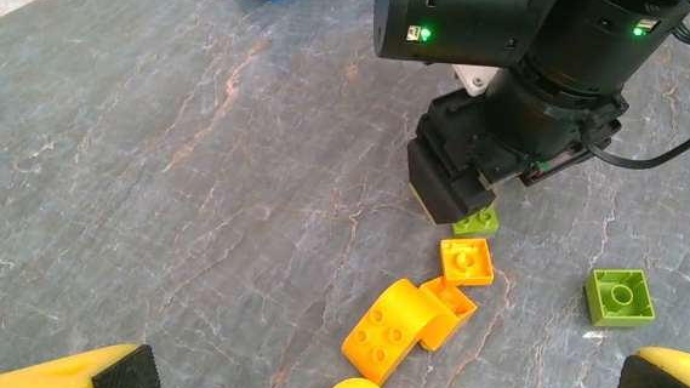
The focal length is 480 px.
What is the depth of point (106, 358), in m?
0.082
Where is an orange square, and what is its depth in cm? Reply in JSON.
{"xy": [467, 261], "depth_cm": 33.0}
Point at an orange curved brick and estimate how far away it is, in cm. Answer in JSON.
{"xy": [391, 330], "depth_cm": 27.9}
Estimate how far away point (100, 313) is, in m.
0.336
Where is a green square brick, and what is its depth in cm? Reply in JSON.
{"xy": [620, 296], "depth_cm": 30.8}
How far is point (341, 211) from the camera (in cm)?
36.7
